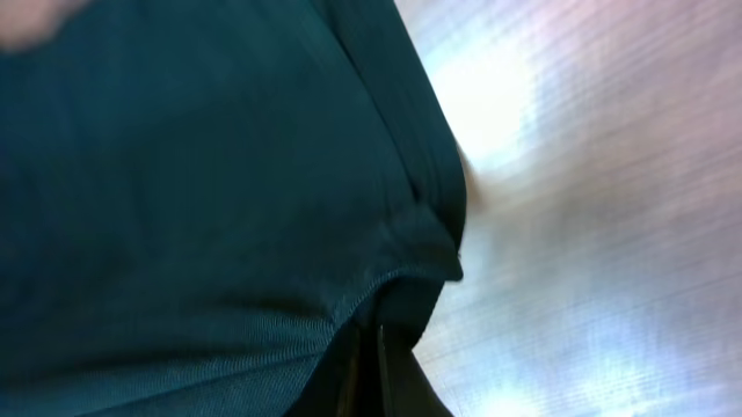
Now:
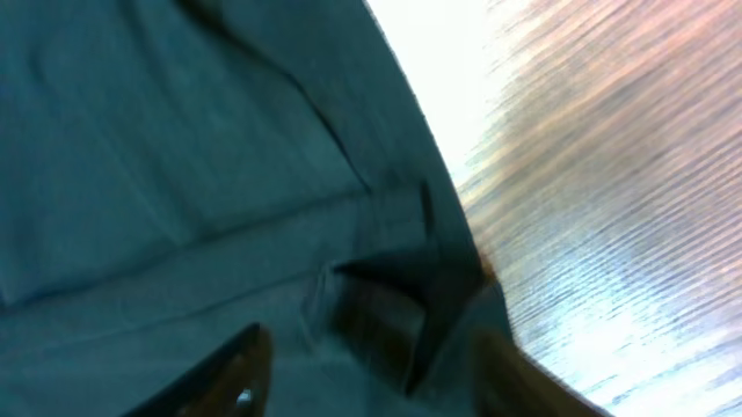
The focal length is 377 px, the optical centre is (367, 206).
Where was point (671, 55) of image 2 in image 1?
[722, 196]
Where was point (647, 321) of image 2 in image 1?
[666, 366]
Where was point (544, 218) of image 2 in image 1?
[607, 281]
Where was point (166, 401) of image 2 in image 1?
on the gripper
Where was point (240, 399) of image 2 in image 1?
on the gripper
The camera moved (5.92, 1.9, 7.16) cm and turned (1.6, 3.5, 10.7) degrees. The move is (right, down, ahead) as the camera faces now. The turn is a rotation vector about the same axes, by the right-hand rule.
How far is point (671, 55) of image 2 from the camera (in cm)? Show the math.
In image 1: (722, 196)
Lens distortion: small
With the camera's turn undone = (722, 196) rotated by (-1.6, -3.5, -10.7) degrees = (674, 147)
Parallax in y = 147 - 55 = 92 px
Pixels from centre = 147 - 206 = -59 px
Depth = (focal length * move down - pixels from centre * move ahead) / parallax = (377 * 1.9 - (-59) * 7.16) / 92 = (716.3 - (-422.44)) / 92 = 1138.74 / 92 = 12.4 cm
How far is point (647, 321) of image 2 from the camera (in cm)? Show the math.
In image 1: (666, 366)
Lens distortion: small
With the camera's turn undone = (666, 366) rotated by (-1.6, -3.5, -10.7) degrees = (657, 316)
Parallax in x = 657 - 647 = 10 px
Pixels from centre = 657 - 367 = 290 px
Depth = (focal length * move right - pixels from centre * move ahead) / parallax = (377 * 5.92 - 290 * 7.16) / 10 = (2231.84 - 2076.4) / 10 = 155.44 / 10 = 15.5 cm
